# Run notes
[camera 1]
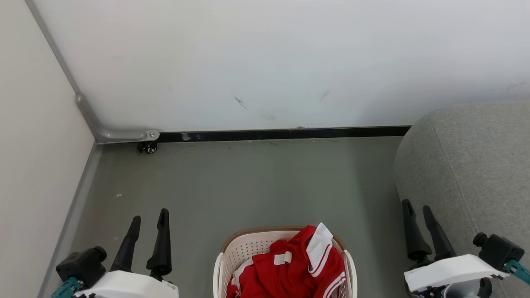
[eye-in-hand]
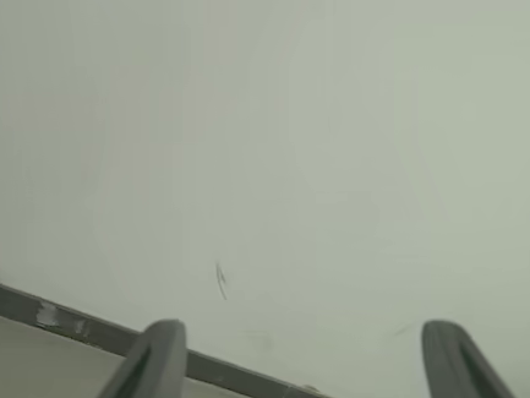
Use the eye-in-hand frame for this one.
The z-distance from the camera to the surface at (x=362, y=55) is 703 millimeters.
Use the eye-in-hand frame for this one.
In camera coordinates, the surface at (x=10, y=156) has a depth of 766 millimeters.
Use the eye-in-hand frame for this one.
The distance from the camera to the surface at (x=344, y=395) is 885 millimeters.
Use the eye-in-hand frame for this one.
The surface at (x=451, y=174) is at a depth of 746 millimeters.
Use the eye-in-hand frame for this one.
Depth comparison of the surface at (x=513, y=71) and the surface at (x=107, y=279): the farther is the surface at (x=107, y=279).
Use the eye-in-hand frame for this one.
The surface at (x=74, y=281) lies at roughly 827 millimeters from the camera.
